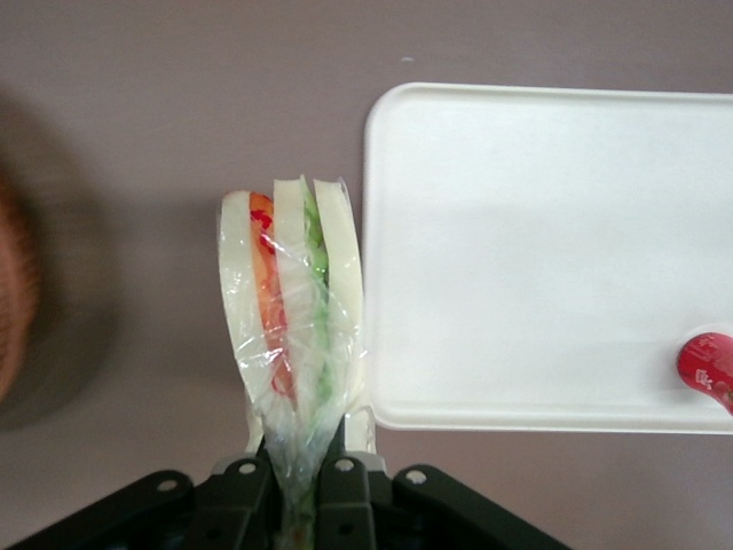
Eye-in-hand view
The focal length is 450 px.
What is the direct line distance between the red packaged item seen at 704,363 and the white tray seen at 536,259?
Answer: Around 156 millimeters.
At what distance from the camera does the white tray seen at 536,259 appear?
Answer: Around 347 millimeters.
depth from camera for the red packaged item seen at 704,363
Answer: Around 347 millimeters.
